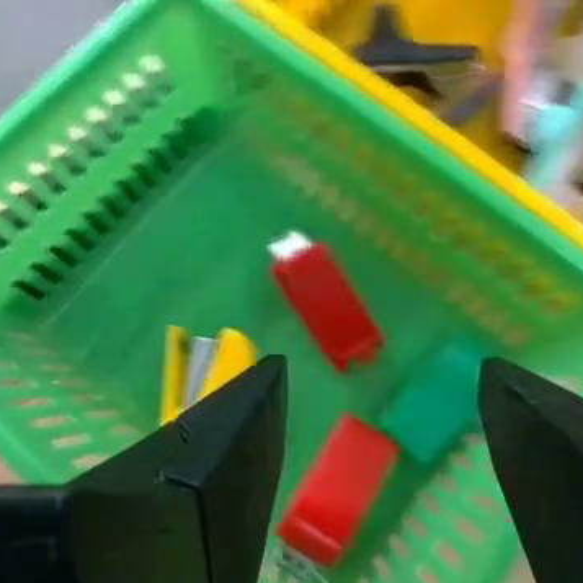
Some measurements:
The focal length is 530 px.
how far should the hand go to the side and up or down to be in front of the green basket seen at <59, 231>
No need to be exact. That's 9 cm left and 2 cm up.
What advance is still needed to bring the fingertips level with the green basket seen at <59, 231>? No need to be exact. That'd be 5 cm.
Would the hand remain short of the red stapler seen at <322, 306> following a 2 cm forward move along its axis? yes
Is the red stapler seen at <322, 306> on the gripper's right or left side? Left, judging by the image.
